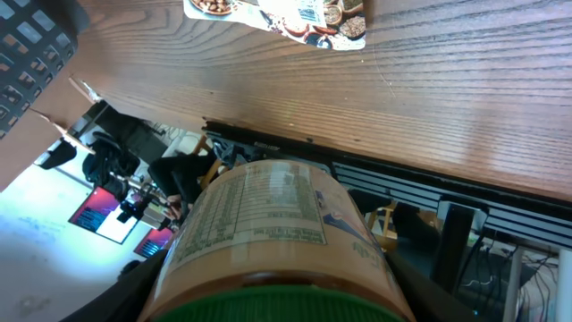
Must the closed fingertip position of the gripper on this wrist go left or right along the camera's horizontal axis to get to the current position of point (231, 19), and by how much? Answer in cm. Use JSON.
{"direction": "left", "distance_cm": 4.5}

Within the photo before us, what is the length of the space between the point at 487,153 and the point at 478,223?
99 millimetres

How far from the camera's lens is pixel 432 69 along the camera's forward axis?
0.21 m

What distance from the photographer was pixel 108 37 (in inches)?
16.92

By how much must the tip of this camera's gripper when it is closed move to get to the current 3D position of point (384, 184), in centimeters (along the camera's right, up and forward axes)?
(12.7, 0.3, 26.7)

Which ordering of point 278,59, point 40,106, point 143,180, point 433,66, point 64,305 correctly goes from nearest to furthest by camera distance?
point 433,66 → point 278,59 → point 40,106 → point 143,180 → point 64,305

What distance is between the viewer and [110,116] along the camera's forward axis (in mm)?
3386

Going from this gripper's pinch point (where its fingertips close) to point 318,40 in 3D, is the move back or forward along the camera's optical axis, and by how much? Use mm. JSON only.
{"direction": "forward", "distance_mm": 127}

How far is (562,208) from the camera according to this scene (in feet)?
0.85

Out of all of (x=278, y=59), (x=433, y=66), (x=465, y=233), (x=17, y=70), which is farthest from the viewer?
(x=17, y=70)

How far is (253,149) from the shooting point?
17.36 inches

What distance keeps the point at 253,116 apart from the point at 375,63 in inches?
8.62

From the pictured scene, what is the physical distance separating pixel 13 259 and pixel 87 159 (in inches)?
54.49

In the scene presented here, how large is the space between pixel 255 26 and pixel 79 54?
1.612 feet

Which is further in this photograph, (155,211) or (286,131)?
(155,211)

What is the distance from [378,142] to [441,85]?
0.357 ft

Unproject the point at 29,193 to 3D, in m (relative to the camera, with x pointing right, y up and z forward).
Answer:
(-2.970, -0.403, 3.356)

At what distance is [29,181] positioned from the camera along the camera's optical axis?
335.7 centimetres

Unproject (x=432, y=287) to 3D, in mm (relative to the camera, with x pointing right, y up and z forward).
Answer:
(36, -31, 69)

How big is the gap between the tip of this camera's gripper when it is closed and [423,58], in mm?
188

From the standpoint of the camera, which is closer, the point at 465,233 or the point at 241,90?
the point at 465,233

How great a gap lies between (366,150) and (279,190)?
27.8 cm

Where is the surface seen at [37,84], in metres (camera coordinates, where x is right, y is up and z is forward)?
(-0.314, 0.095, 0.366)

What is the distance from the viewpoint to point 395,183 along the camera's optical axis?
34.8 cm

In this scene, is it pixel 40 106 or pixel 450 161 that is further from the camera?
pixel 40 106

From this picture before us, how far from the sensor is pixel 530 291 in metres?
1.78

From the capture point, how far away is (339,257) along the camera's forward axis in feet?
0.21
